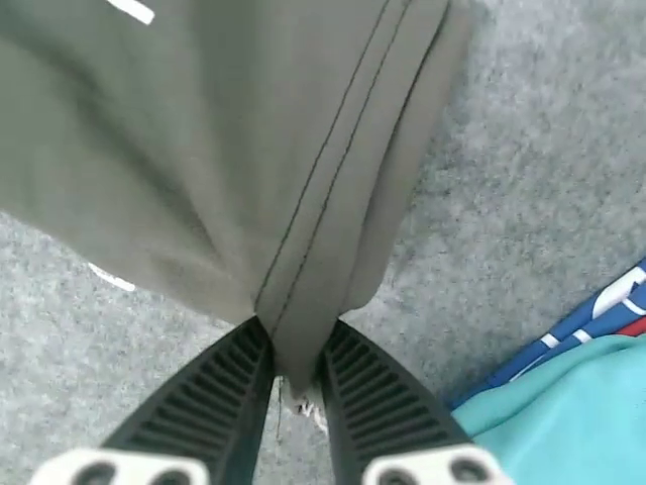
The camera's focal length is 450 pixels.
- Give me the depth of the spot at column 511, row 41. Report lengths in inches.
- 6.8 in
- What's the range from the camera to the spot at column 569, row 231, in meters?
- 0.198 m
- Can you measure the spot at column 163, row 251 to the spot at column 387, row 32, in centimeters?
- 11.0 cm
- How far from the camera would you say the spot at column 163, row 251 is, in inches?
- 6.6 in
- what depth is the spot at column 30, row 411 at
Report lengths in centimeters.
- 20.8 cm
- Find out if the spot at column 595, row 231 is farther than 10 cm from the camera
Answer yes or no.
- yes
